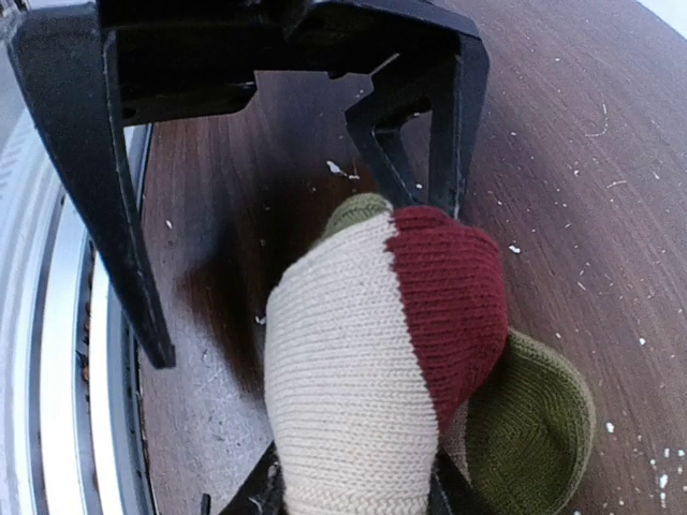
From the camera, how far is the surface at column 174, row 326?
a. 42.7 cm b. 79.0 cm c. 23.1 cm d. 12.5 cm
d

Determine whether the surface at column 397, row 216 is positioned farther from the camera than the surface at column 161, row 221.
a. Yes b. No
b

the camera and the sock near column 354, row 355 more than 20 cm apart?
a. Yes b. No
b

